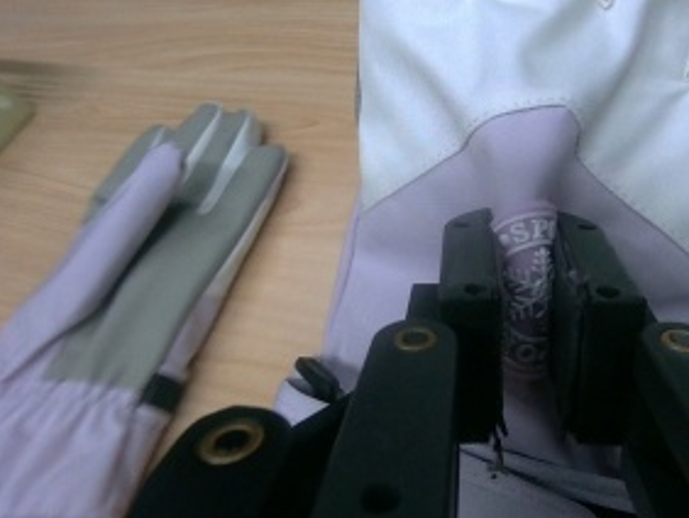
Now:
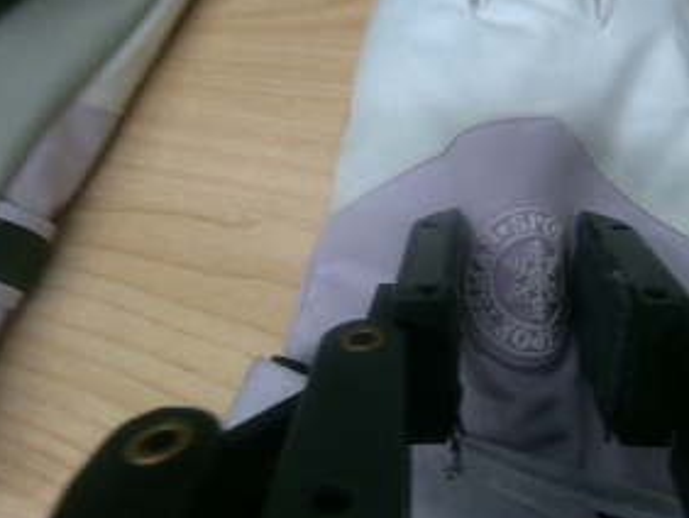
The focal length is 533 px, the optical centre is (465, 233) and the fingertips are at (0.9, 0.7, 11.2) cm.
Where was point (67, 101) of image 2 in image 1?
[199, 294]
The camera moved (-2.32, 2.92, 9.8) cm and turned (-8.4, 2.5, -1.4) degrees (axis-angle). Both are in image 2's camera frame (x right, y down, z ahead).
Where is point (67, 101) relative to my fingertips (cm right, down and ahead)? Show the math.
Match in image 1: (199, 294)
Lens distortion: small
Corrected for the turn = (199, 294) rotated by (8.4, -2.5, 1.4) degrees = (170, 209)
Shift in y = 209 - 101 = 108 px
Pixels from centre = 209 - 233 = -24 px
Depth = (focal length * move down - pixels from centre * move ahead) / shift = (533 * 2.92 - (-24) * 9.8) / 108 = (1556.36 - (-235.2)) / 108 = 1791.56 / 108 = 16.6 cm
Right of the camera = (x - centre x) * depth / focal length = (67 - 465) * 16.6 / 533 = -12.4 cm
Down from the camera = (y - centre y) * depth / focal length = (101 - 233) * 16.6 / 533 = -4.1 cm
Offset = (right, down, depth) - fingertips = (-12.4, -4.1, 16.6) - (0.9, 0.7, 11.2) = (-13.3, -4.8, 5.4) cm
Between the fingers? no
